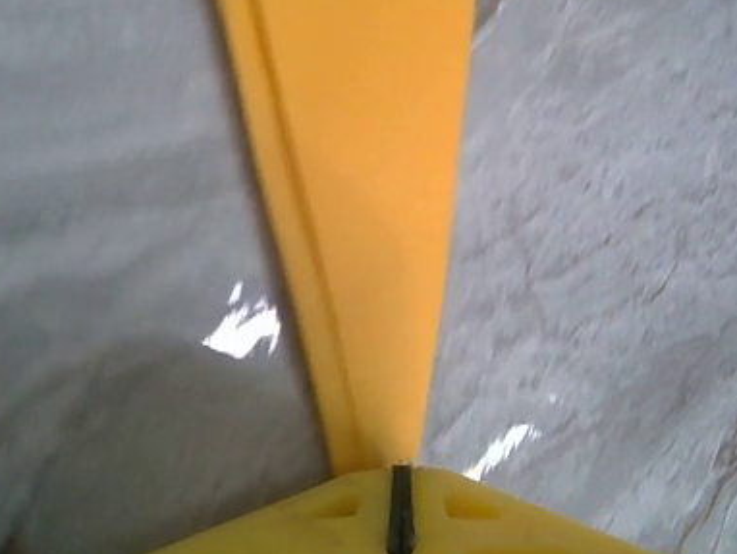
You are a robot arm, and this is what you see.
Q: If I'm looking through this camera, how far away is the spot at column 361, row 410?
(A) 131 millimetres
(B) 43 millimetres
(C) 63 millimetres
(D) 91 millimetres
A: (D)
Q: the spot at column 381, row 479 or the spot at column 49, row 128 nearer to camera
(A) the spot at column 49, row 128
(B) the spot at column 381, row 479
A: (A)
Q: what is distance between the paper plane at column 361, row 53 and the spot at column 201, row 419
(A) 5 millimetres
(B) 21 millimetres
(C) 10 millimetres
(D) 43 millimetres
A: (D)
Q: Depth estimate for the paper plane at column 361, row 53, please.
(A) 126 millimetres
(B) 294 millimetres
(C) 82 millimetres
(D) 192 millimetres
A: (C)
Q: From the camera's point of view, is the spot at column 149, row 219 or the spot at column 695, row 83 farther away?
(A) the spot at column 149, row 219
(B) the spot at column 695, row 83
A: (B)
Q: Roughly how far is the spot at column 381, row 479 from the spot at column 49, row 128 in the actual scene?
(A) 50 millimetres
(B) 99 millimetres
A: (A)
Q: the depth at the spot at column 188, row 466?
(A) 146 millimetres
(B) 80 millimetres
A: (B)
